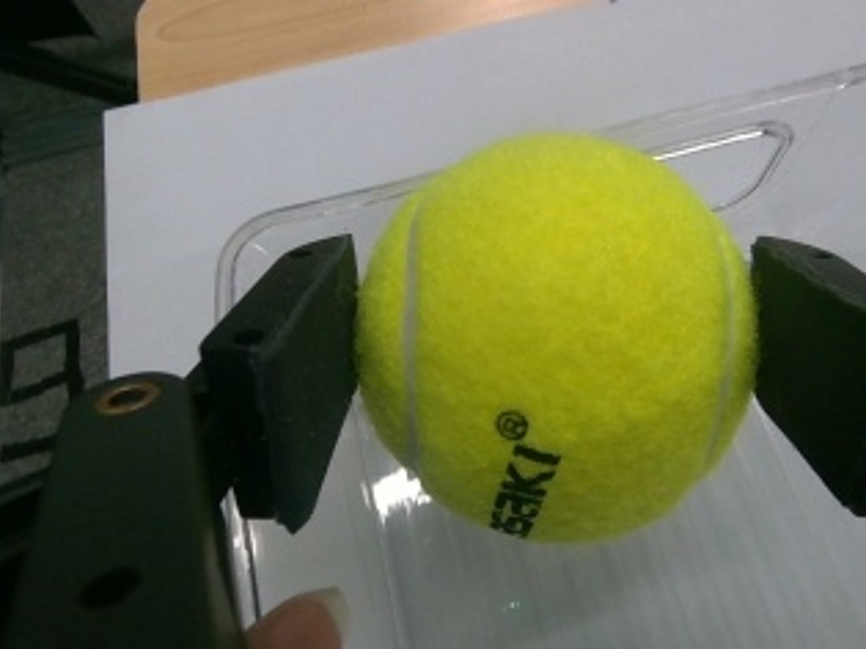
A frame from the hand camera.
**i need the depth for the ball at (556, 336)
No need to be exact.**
Roughly 3 inches.

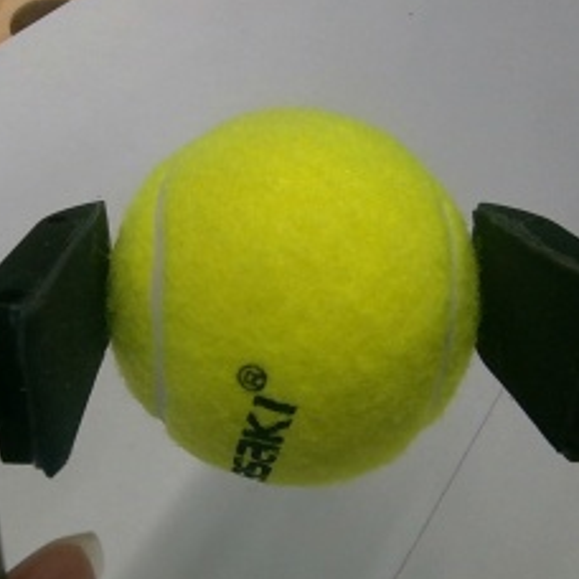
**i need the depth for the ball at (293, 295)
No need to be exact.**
Roughly 3 inches.

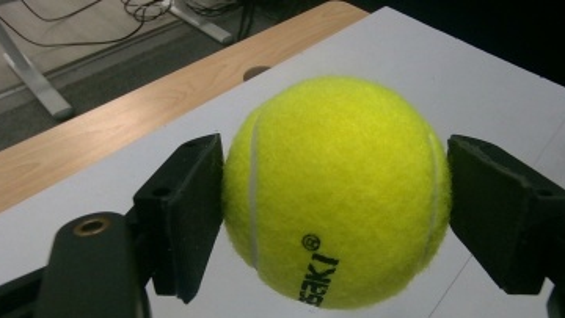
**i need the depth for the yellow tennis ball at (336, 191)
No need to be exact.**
Roughly 3 inches.

